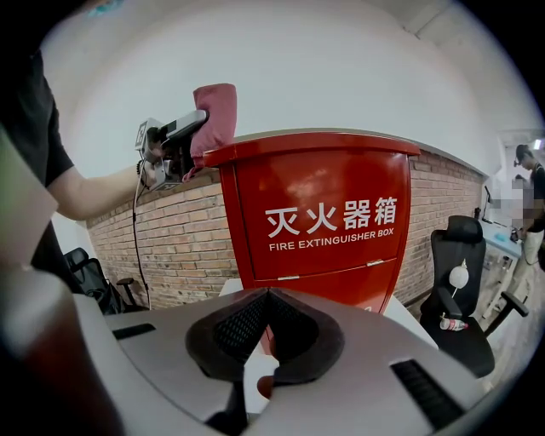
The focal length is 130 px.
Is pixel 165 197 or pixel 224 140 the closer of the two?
pixel 224 140

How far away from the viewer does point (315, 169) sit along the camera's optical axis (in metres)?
0.165

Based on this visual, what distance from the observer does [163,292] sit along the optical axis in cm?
78.6

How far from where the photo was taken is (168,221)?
643mm

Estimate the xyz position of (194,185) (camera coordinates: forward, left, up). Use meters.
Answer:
(0.595, 0.395, 0.184)

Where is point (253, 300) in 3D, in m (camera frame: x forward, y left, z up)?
(0.088, 0.014, -0.060)

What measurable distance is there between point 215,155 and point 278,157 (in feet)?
0.290

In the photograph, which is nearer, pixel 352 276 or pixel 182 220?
pixel 352 276

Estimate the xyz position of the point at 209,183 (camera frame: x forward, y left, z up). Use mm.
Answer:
(593, 306, 186)

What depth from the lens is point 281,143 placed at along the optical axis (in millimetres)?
152

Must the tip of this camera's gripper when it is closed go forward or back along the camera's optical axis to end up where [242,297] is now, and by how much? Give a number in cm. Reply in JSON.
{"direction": "back", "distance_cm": 1.8}

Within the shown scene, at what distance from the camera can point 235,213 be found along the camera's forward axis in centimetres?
18.8

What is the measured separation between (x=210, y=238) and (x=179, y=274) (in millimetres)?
405

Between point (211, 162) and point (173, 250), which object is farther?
point (173, 250)

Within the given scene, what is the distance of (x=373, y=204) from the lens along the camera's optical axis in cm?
17.3

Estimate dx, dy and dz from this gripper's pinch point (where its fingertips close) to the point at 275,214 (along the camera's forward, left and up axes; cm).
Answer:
(7.9, -1.3, 6.3)

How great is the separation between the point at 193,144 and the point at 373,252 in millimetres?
356

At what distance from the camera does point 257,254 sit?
202 millimetres

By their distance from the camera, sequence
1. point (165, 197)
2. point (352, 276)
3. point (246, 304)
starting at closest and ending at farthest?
point (246, 304)
point (352, 276)
point (165, 197)

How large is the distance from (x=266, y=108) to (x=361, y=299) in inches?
26.47

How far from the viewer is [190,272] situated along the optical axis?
0.718 m

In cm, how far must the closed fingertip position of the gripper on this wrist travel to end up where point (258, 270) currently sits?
10.8

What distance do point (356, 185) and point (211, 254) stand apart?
0.732m

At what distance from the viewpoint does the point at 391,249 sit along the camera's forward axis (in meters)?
0.192

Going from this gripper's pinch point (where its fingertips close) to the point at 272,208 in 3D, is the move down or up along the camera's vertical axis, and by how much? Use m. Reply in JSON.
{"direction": "up", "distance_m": 0.071}

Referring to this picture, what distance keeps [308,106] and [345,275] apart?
58.3cm

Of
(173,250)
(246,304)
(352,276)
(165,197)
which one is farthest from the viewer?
(173,250)
